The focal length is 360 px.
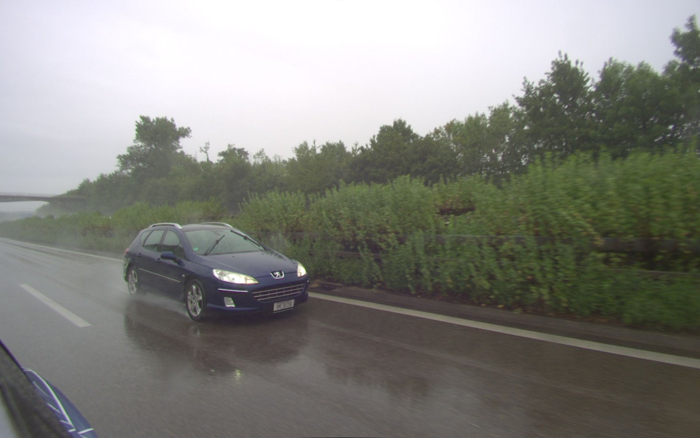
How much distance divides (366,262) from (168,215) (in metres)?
12.1

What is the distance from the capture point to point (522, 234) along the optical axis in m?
6.80

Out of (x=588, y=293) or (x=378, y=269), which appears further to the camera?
(x=378, y=269)

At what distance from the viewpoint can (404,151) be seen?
119 ft

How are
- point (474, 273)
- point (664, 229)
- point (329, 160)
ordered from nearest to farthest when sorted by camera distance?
point (664, 229) → point (474, 273) → point (329, 160)

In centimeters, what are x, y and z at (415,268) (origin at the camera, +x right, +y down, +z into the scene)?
(132, 92, 674)

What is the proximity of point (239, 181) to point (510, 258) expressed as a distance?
46875 mm

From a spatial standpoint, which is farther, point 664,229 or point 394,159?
point 394,159

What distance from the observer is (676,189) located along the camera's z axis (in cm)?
453

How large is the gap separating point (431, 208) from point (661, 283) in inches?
144

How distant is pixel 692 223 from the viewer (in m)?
4.52

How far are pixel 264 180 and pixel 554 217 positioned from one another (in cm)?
4642

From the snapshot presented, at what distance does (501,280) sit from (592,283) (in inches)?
47.0

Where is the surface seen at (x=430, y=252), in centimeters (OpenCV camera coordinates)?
(163, 64, 690)

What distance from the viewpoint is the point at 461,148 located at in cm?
3097

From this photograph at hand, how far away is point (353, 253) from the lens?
26.9ft

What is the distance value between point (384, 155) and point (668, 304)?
32.5m

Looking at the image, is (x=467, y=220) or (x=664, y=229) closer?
(x=664, y=229)

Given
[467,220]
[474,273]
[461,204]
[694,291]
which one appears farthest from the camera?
[461,204]

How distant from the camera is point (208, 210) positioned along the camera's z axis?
56.4 ft

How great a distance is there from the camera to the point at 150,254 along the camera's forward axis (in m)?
6.77

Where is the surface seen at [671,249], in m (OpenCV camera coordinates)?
(4.26, 0.40, 4.75)

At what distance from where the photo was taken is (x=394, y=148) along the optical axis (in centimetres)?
3472
